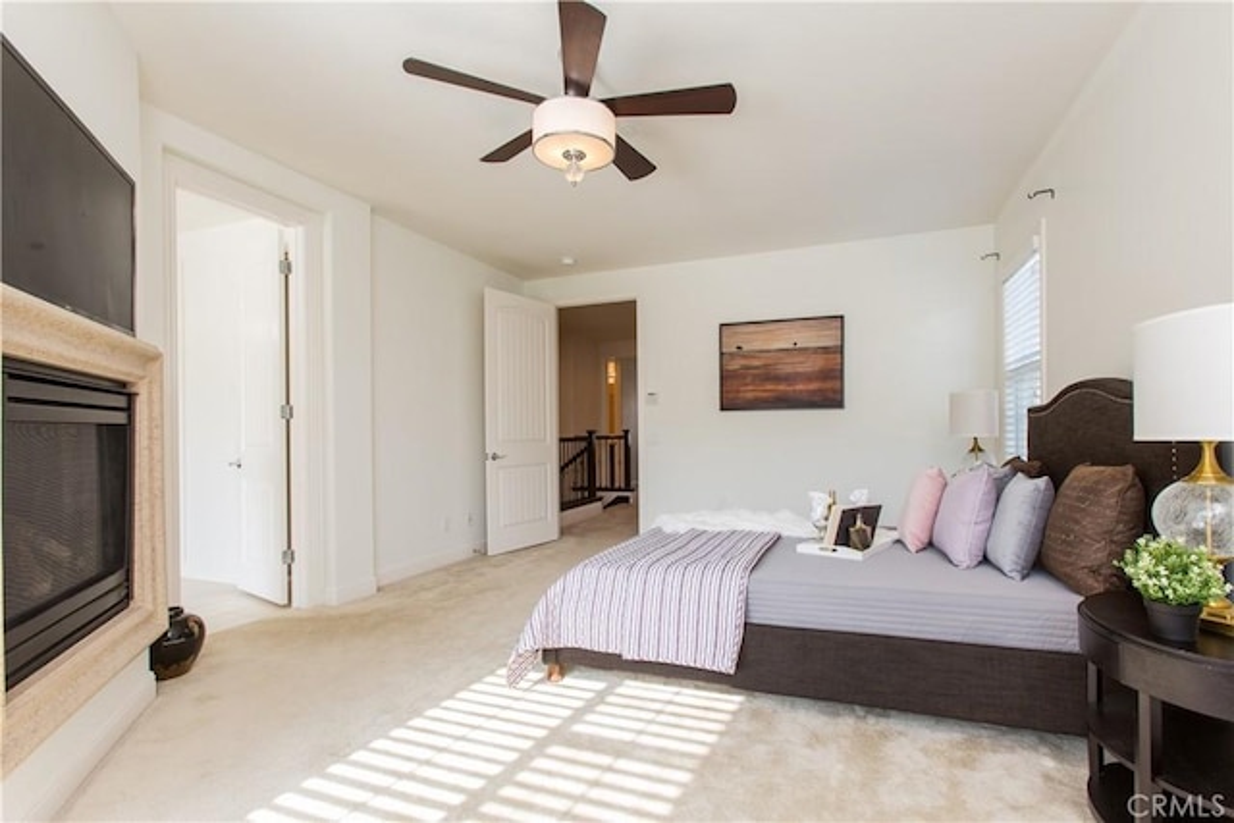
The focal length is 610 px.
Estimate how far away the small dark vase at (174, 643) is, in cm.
269.9
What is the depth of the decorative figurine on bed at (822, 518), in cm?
304.9
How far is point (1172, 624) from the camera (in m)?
1.410
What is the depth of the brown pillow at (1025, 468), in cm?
286.9
